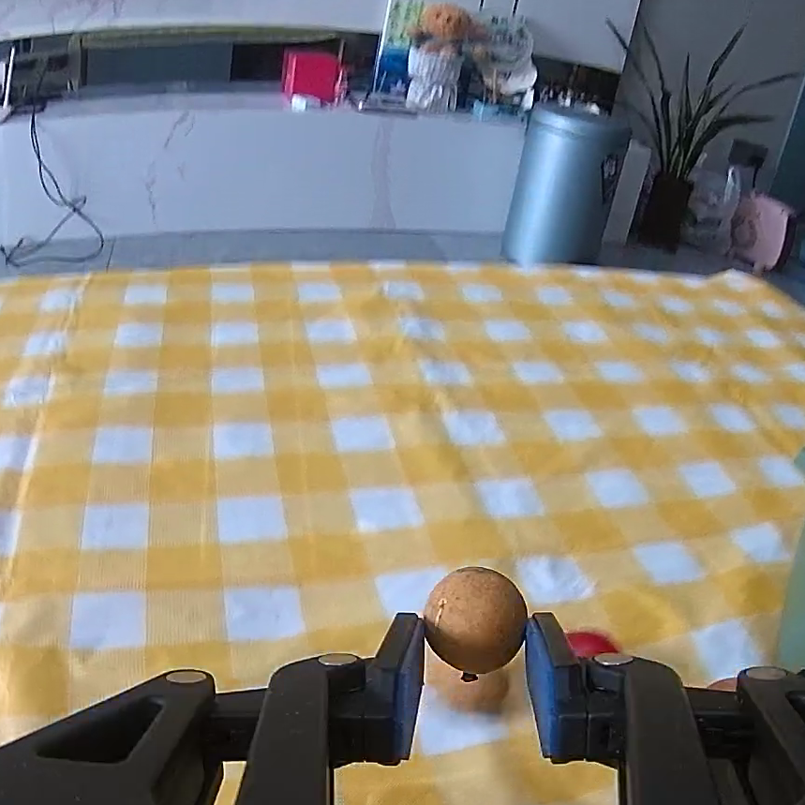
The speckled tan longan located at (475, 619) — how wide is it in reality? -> 2.4 centimetres
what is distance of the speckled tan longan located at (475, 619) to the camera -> 15.0 centimetres
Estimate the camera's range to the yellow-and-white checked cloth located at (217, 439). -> 33.4 centimetres
